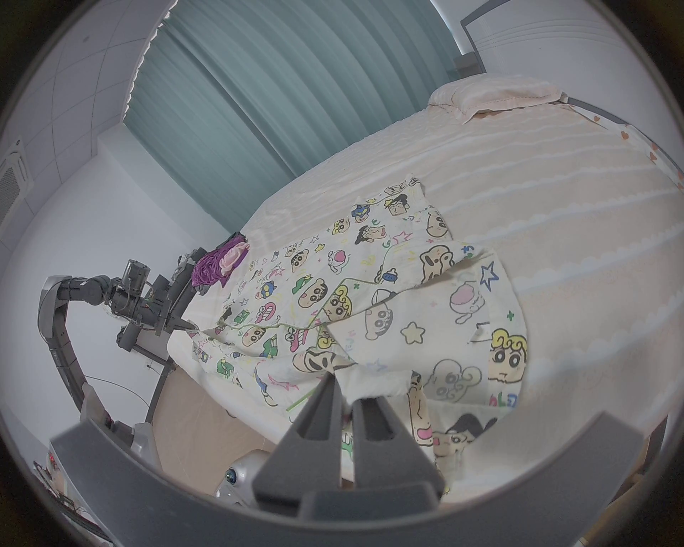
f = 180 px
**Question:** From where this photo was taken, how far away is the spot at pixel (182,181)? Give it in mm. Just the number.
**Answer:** 1825

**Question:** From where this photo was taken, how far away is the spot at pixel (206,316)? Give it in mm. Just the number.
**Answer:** 570

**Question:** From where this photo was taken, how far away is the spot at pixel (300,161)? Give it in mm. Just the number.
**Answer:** 1564

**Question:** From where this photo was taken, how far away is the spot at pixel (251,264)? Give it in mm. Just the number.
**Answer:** 584

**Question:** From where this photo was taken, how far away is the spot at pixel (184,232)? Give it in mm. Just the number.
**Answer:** 2014

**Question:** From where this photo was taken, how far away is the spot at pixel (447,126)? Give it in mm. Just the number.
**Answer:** 447

